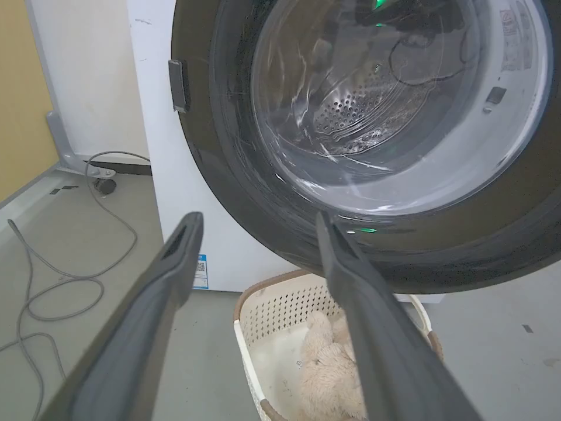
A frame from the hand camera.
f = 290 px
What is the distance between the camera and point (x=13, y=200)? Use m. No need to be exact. Approximately 0.81 m.
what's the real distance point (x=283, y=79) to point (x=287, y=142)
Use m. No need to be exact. approx 0.10 m
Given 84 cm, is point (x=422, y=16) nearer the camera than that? yes
